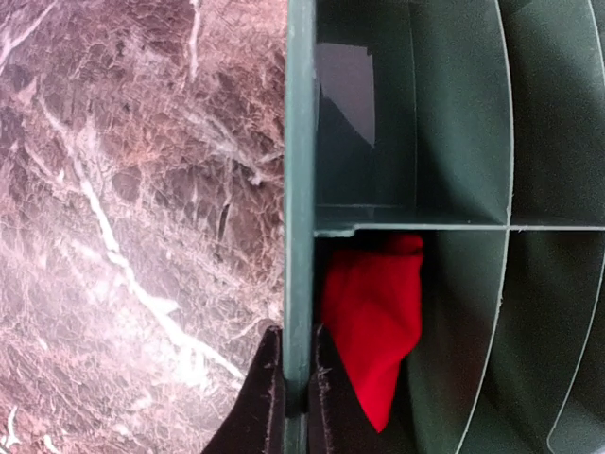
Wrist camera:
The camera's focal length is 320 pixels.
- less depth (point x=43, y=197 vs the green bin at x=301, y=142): The green bin at x=301, y=142.
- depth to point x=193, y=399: 152 mm.
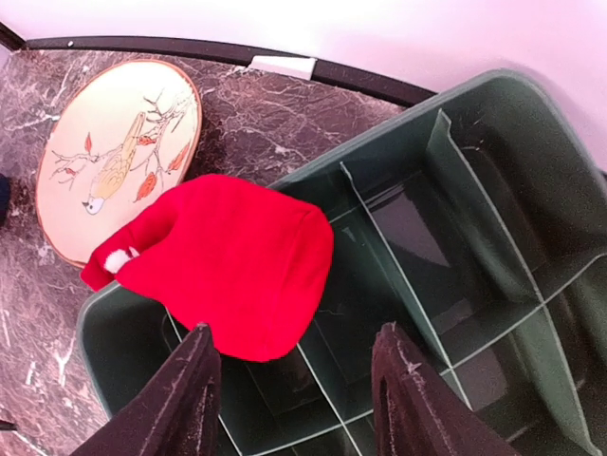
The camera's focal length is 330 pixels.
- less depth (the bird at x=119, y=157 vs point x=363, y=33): Point x=363, y=33.
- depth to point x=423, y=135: 165 mm.
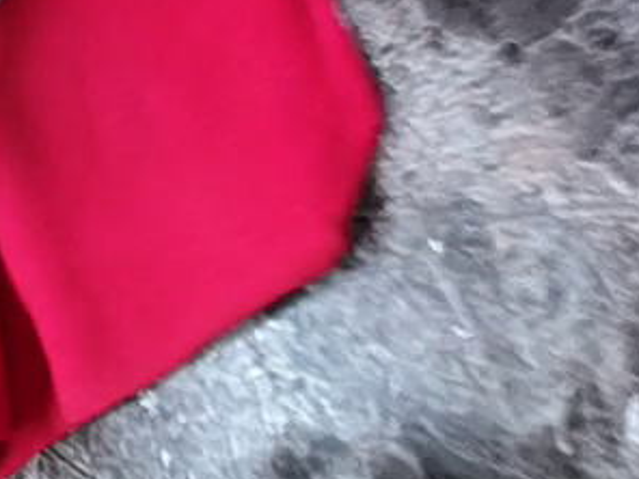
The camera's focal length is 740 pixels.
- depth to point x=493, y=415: 93 mm.
